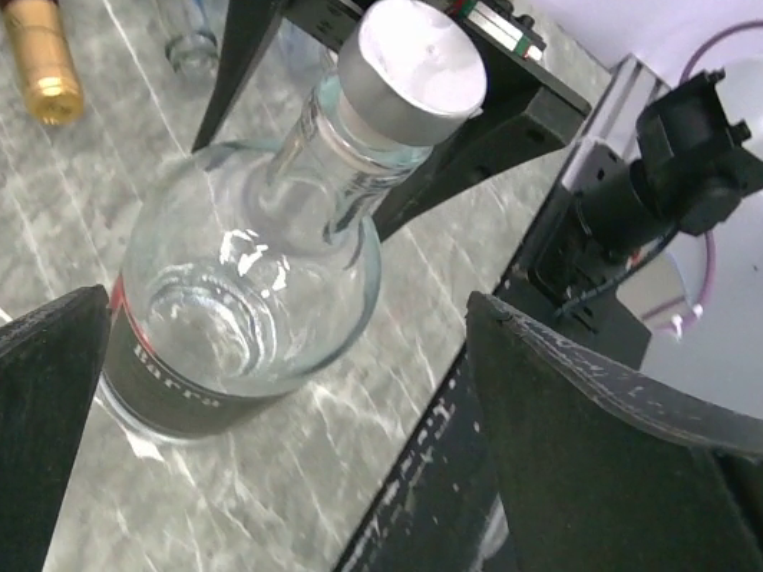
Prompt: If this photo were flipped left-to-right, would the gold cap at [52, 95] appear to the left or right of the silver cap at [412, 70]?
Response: Right

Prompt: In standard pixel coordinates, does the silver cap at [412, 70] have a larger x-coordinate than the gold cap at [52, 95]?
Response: Yes

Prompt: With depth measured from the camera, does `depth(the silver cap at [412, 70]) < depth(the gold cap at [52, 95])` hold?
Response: Yes

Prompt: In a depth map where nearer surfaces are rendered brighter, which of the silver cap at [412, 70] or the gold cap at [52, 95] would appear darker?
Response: The gold cap

